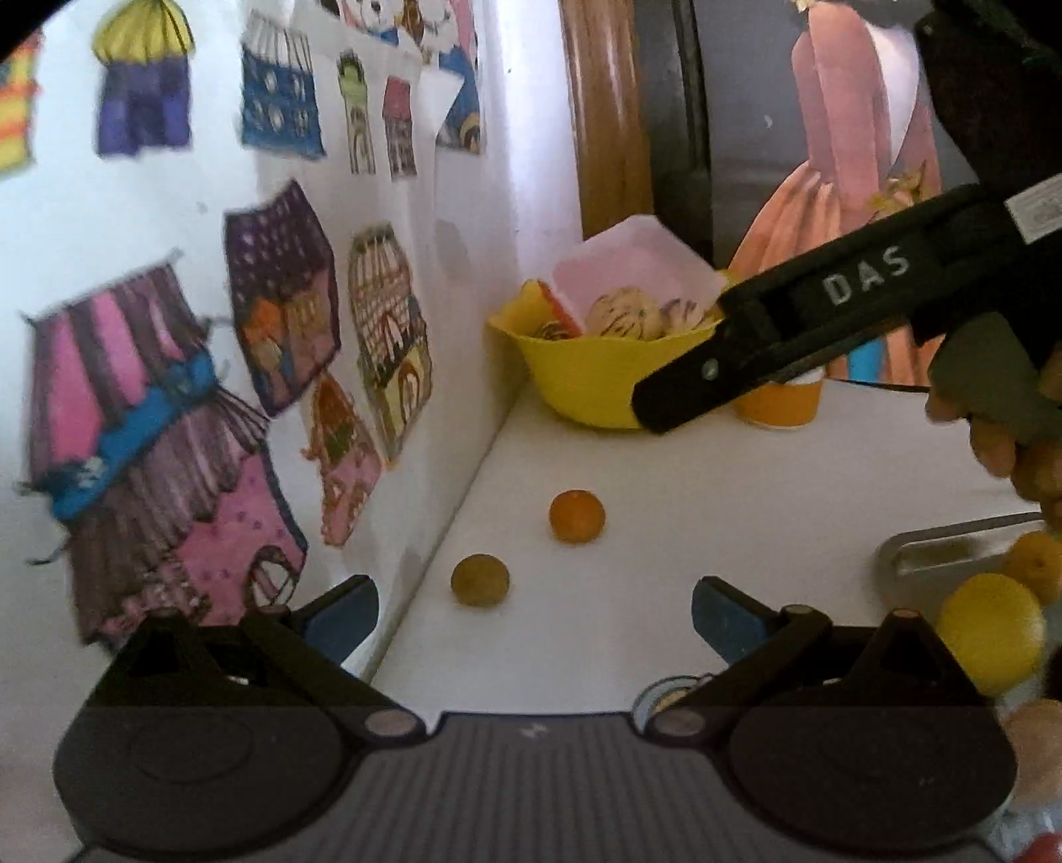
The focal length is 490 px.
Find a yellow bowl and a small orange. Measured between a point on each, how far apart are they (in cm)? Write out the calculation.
Yellow bowl: at (588, 376), depth ~ 34.4 cm
Small orange: at (577, 514), depth ~ 27.7 cm
Offset in the image plane ~ 9.1 cm
Depth offset = 34.4 - 27.7 = 6.7 cm
Total distance = sqrt(offset in the image plane**2 + depth offset**2) = sqrt(9.1**2 + 6.7**2) = 11.3 cm
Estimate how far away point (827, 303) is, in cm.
9.6
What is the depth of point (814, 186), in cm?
55.0
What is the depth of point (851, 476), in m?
0.313
